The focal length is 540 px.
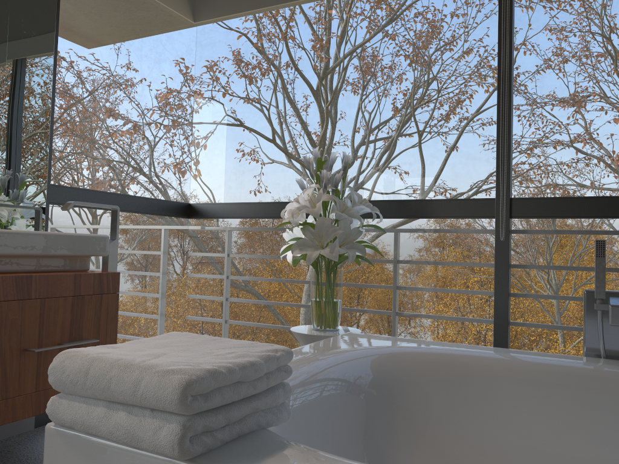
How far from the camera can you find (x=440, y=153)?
14.9 feet

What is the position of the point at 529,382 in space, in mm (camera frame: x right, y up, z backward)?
(662, -470, -1614)

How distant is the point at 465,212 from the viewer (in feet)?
8.19

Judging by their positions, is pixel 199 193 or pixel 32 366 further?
pixel 199 193

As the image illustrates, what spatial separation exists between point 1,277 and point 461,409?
4.95ft

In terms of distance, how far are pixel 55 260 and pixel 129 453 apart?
1373mm

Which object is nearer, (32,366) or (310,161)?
(32,366)

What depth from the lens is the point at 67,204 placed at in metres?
2.17

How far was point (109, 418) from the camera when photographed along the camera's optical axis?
83 cm

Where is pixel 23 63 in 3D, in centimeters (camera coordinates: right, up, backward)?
(-121, 69, -227)

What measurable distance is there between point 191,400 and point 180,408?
0.07 feet

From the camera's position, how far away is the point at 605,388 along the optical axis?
1527 mm

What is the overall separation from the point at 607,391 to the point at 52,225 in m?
7.48

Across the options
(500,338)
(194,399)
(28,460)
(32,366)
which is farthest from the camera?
(500,338)

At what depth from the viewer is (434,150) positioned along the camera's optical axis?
4.54 metres

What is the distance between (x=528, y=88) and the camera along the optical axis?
429 cm

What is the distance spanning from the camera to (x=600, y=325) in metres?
1.72

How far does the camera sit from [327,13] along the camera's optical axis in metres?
14.8

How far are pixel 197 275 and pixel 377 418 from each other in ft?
22.2

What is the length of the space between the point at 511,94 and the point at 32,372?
222 cm

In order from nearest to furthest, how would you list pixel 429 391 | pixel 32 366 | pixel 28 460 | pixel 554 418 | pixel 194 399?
pixel 194 399, pixel 554 418, pixel 429 391, pixel 32 366, pixel 28 460

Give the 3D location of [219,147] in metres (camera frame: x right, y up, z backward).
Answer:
(-0.98, 0.86, -5.84)
